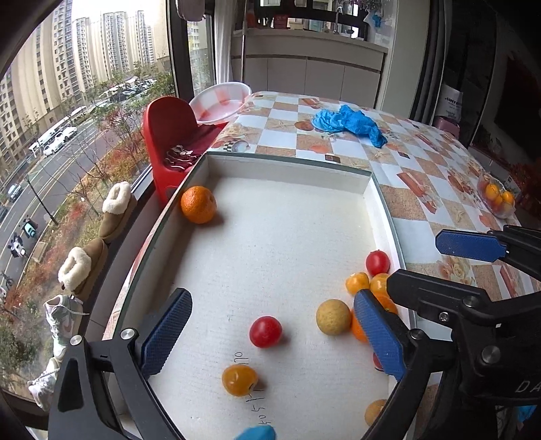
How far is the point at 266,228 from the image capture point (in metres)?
0.206

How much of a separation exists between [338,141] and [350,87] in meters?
1.379

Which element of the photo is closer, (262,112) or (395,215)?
(395,215)

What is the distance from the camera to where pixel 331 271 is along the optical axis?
17.8cm

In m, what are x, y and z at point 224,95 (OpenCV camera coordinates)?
(-0.312, -0.865, 1.100)

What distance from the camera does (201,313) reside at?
5.85 inches

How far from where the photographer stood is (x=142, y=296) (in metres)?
0.136

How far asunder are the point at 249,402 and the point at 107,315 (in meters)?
0.807

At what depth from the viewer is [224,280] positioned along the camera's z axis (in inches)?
6.65

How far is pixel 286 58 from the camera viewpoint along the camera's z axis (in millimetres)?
1135

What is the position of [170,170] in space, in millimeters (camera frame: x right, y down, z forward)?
(-399, -239, 723)

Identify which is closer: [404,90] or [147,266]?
[147,266]

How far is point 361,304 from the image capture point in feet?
0.336

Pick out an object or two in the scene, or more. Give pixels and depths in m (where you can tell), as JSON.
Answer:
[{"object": "small red cherry tomato", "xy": [265, 332], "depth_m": 0.126}, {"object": "yellow-orange cherry tomato", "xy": [239, 379], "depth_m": 0.102}, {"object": "shallow white cardboard tray", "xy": [287, 162], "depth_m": 0.232}, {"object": "orange", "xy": [359, 327]}]

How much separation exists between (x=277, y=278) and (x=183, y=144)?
0.870 m

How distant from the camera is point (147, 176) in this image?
88.6 centimetres

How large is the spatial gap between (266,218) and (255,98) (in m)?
0.460
